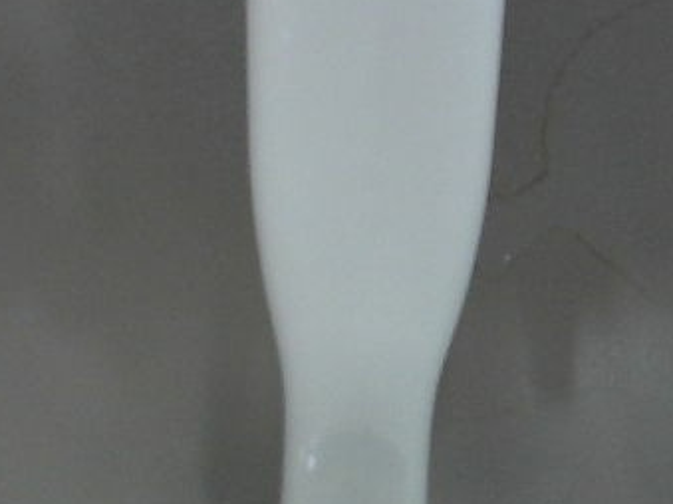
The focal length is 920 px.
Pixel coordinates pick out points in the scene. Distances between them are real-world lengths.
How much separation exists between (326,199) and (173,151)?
44 millimetres

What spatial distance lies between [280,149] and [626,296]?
0.082 metres

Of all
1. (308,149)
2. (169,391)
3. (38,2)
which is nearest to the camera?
(308,149)

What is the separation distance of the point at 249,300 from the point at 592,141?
7.9 centimetres

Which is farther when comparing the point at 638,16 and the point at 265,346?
the point at 265,346

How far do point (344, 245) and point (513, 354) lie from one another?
0.184ft

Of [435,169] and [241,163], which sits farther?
[241,163]

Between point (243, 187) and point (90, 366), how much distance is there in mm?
53

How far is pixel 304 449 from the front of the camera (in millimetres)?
179

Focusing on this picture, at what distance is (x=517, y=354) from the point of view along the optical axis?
20.0 centimetres

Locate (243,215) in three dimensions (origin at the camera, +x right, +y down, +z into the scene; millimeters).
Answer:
(-20, -8, 193)

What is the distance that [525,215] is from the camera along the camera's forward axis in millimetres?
191

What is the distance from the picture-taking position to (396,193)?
0.161 meters

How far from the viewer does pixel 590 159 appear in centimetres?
18.7

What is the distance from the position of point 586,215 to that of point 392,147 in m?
0.053

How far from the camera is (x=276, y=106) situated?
0.530 ft

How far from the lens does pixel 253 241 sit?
194mm

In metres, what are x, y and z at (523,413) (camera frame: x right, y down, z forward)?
(0.041, 0.035, 0.203)

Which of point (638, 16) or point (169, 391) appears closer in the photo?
point (638, 16)

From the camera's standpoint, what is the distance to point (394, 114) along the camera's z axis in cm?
15.7

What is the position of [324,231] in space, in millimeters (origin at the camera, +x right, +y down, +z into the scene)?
(-2, -4, 164)

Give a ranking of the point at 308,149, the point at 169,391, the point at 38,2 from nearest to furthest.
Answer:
the point at 308,149
the point at 38,2
the point at 169,391

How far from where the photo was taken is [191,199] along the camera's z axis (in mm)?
192
